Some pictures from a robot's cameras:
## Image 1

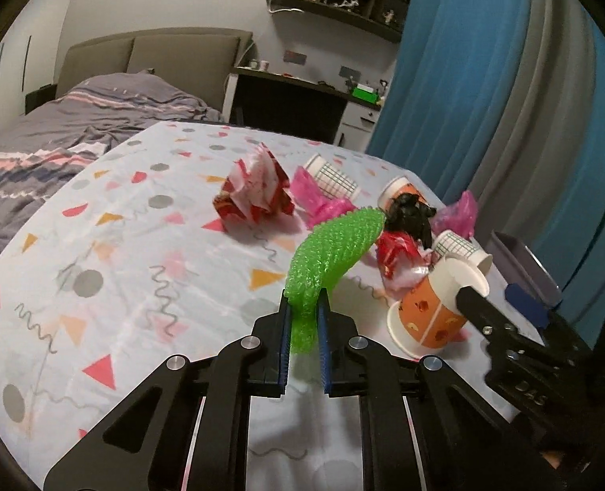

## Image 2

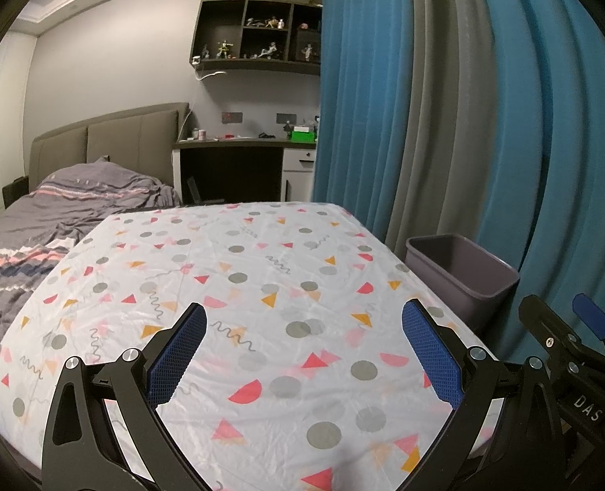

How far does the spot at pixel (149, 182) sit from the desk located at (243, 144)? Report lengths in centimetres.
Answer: 68.0 cm
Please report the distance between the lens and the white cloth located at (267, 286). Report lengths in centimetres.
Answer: 38.1 cm
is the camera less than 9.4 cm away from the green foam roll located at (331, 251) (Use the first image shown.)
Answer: nope
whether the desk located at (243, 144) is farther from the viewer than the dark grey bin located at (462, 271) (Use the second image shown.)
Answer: yep
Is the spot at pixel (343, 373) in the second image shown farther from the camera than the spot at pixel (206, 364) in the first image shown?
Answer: yep
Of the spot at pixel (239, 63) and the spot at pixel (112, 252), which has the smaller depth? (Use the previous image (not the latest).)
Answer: the spot at pixel (112, 252)
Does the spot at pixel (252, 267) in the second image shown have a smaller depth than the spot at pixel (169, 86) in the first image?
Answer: yep
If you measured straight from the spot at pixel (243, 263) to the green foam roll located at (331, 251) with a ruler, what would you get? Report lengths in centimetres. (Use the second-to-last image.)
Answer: 11.7 cm
